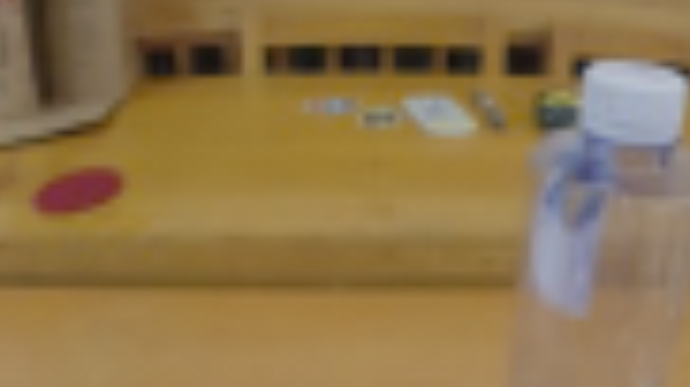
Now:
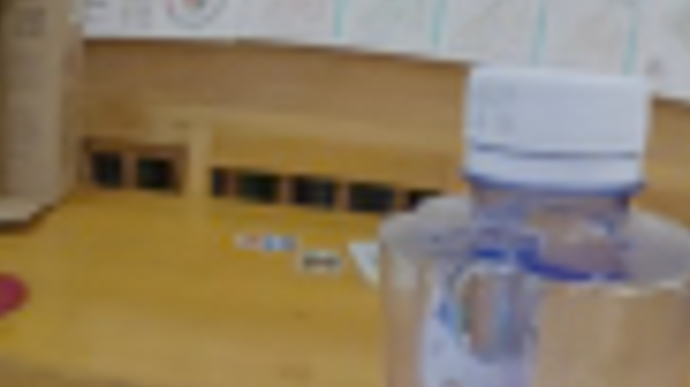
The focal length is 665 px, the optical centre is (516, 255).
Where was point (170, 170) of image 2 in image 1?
[222, 54]
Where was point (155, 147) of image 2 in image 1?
[206, 36]
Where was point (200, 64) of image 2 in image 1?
out of view
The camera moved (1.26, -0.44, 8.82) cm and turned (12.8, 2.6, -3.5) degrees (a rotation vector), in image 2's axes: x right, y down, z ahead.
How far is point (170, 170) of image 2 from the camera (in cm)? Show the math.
In image 1: (222, 54)
Lens distortion: too large to triangulate
Estimated depth ≈ 79.3 cm
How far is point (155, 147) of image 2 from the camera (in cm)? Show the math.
In image 1: (206, 36)
Lens distortion: too large to triangulate
Estimated depth ≈ 77.2 cm
